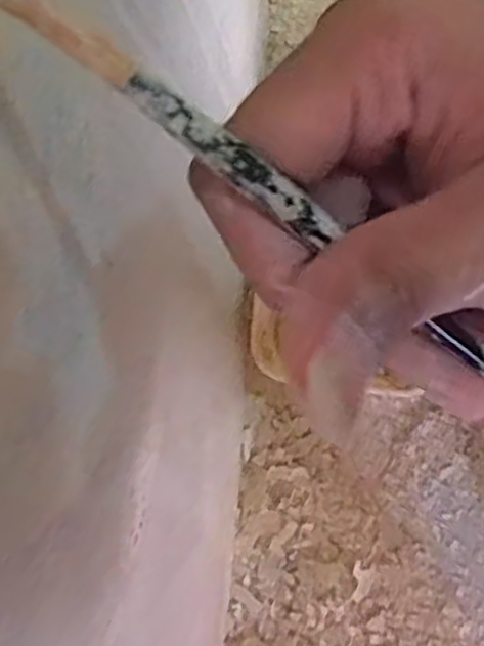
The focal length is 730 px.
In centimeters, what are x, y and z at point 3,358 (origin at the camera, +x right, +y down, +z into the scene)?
(-4.8, 0.6, 16.3)

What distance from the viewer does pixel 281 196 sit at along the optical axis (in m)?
0.13

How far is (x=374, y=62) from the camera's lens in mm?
123

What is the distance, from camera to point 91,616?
0.24 meters

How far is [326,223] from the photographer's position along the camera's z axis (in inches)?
5.22

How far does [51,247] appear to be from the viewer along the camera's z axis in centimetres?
17.6

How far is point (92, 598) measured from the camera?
0.771 ft

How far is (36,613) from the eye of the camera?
19.2 cm

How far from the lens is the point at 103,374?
0.22m

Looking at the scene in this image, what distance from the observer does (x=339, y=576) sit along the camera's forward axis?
1.653 feet
